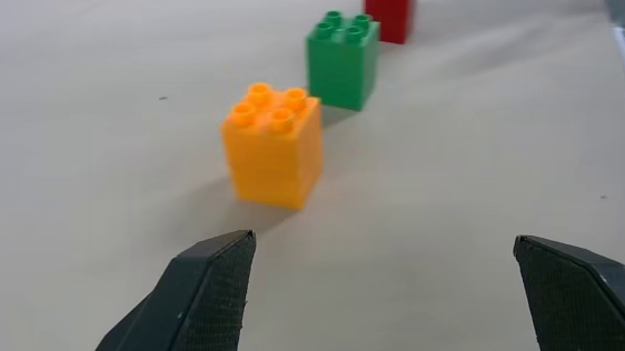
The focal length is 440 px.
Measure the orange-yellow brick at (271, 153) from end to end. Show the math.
Real span ~ 4.8 cm
Edges: (271, 89), (271, 203)
Span in pixels = 203 - 89 = 114 px
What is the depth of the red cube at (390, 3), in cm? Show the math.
Real span ~ 3.4 cm
Edges: (364, 1), (415, 6)
Span in pixels = sqrt((415 - 364)**2 + (6 - 1)**2) = 51 px
Distance from the camera = focal length * real span / span in pixels = 440 * 3.4 / 51 = 29.3 cm
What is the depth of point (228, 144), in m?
0.17
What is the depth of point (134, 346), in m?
0.06
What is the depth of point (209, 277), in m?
0.07
